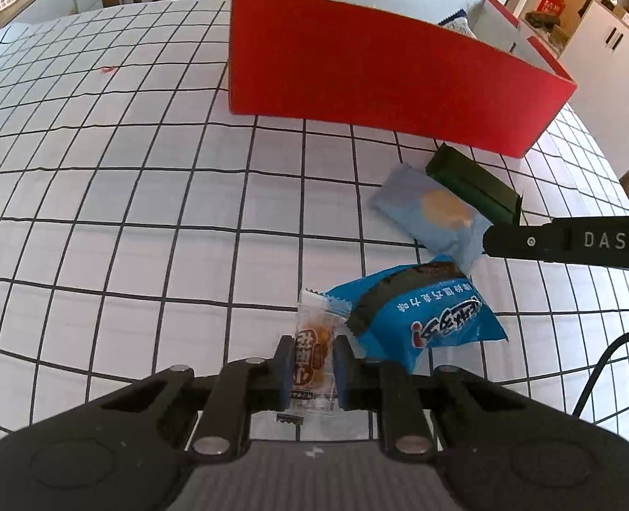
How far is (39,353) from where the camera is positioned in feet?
0.480

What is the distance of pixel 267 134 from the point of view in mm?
249

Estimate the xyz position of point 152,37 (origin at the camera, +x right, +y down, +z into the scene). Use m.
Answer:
(-0.182, -0.248, 0.302)

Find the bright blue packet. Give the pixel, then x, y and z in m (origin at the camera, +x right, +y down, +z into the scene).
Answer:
(422,318), at (0.047, 0.027, 0.144)

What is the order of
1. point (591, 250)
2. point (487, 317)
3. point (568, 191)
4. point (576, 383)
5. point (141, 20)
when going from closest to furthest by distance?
point (591, 250)
point (487, 317)
point (576, 383)
point (568, 191)
point (141, 20)

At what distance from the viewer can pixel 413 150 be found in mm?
267

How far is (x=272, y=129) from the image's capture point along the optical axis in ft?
0.824

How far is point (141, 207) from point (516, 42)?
384mm

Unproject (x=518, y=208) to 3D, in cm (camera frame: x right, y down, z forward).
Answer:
(16.7, -3.9, 24.5)

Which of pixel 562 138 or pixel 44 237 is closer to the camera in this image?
pixel 44 237

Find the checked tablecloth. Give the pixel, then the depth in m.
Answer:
(132,185), 0.209 m

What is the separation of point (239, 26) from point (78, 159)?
154 mm

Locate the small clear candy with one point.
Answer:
[314, 360]

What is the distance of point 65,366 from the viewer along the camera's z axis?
14.8 centimetres

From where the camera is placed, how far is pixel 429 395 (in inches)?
3.38

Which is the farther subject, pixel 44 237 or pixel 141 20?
pixel 141 20

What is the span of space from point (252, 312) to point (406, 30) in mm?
198

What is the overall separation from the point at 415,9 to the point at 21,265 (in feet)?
1.559

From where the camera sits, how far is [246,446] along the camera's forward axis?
5.9 centimetres

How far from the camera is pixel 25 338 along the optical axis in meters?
0.148
